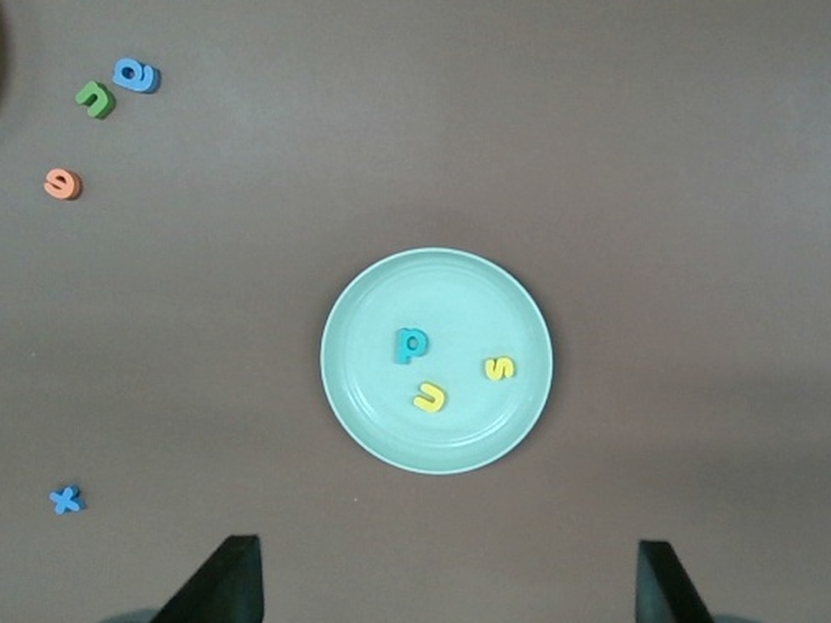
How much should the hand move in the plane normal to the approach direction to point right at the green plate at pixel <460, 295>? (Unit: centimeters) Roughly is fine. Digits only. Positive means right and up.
(-2, 4)
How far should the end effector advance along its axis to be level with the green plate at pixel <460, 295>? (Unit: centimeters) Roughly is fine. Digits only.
40
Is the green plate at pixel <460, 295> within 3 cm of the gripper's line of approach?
No.
